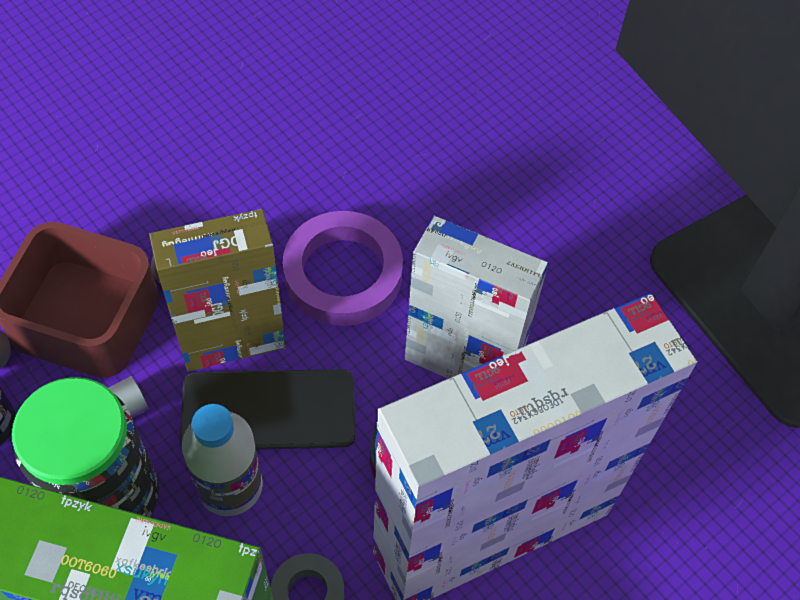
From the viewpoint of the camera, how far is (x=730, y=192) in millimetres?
1126

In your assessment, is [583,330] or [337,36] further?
[337,36]

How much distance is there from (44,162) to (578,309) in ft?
1.78

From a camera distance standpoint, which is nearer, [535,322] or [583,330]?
[583,330]

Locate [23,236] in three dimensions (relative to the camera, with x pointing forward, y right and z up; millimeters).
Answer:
(1074, -358, 60)

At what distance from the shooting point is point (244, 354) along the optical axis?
101.1 centimetres

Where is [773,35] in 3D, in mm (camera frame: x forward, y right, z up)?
(901, 298, 211)

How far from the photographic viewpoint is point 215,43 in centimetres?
120.1

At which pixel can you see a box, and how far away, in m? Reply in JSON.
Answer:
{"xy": [468, 299], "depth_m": 0.883}

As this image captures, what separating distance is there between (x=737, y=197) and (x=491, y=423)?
0.56 m

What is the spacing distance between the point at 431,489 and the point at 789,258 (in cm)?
45.9

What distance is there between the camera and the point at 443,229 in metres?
0.87

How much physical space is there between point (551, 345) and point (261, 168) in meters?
0.50

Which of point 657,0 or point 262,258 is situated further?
point 657,0

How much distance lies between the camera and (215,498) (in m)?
0.91

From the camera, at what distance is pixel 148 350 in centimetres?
101.9

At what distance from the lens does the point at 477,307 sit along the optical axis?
887mm

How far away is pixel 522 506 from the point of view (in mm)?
802
